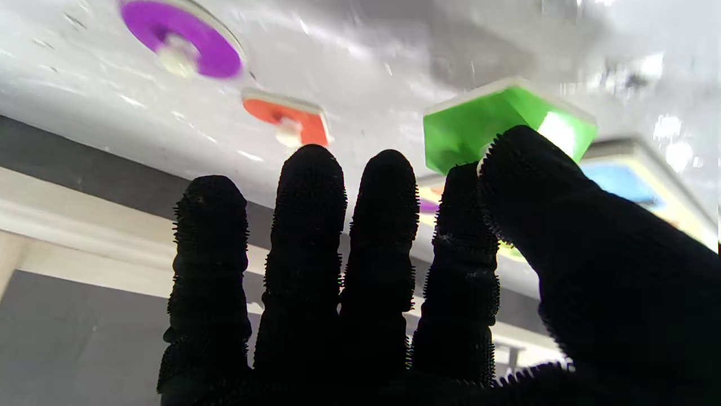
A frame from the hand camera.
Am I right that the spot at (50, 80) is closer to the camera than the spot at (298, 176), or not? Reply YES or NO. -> NO.
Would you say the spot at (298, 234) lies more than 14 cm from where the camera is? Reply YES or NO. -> NO.
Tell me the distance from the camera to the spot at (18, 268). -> The spot at (18, 268) appears at a camera distance of 33.0 cm.
